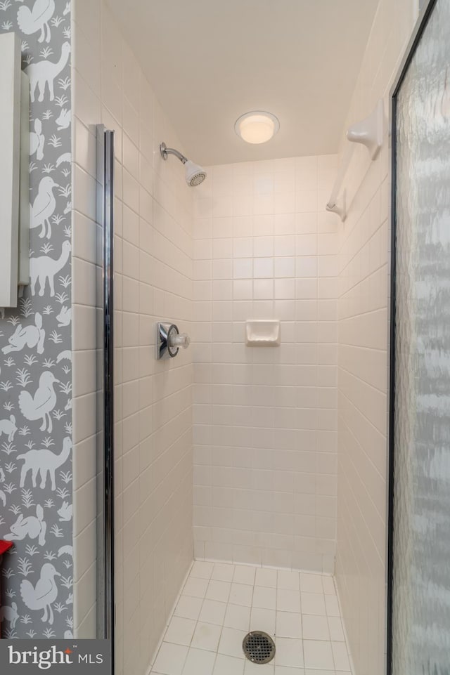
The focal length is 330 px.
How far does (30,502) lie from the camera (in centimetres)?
85

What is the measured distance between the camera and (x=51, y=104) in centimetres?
84

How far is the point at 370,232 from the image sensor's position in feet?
3.71

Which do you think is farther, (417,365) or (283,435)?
(283,435)

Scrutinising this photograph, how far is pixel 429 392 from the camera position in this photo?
2.22 feet

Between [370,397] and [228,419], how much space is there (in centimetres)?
94

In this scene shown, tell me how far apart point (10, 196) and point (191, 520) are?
1786mm

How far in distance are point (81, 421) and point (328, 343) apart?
1.33 m

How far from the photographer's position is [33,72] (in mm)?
845

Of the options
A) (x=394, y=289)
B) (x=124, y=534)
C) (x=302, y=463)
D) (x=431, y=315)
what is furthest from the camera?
(x=302, y=463)

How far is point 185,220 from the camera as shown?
1.79 m

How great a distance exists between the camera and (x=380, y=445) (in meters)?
0.99

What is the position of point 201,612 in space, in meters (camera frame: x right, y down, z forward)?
(-0.11, 1.25, 1.51)

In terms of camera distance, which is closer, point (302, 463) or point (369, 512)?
point (369, 512)

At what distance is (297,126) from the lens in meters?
1.57

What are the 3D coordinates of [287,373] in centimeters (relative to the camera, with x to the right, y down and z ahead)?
(34, 20, 183)

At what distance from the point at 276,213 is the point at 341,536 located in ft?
5.61

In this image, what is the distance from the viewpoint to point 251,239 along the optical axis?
6.10 ft

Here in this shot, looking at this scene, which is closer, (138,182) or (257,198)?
(138,182)

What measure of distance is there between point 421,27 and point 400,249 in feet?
1.50

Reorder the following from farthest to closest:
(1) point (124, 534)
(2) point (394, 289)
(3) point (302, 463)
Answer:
(3) point (302, 463) → (1) point (124, 534) → (2) point (394, 289)

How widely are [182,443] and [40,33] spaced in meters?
1.62

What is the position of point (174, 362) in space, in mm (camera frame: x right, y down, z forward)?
(-247, 119, 1608)
